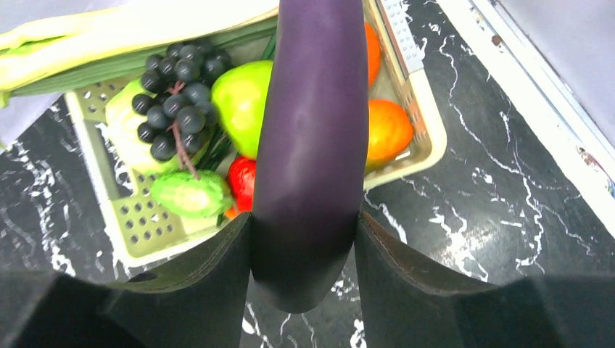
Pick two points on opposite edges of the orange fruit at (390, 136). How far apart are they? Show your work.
Real span ≈ 4.7 cm
Edge pixels: (390, 161), (391, 102)
Span in pixels = √((391 - 390)² + (161 - 102)²) = 59 px
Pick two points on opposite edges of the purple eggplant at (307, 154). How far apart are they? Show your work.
Real span ≈ 4.5 cm
Edge pixels: (258, 149), (365, 160)
Span in pixels = √((365 - 258)² + (160 - 149)²) = 108 px
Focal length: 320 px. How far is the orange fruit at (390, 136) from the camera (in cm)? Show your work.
Distance from the camera = focal length × real span / span in pixels = 320 × 4.7 / 59 = 25.5 cm
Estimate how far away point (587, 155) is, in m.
0.269
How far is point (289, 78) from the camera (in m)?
0.124
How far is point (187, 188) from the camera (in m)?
0.263
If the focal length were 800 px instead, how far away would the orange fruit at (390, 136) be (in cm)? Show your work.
Distance from the camera = focal length × real span / span in pixels = 800 × 4.7 / 59 = 63.7 cm
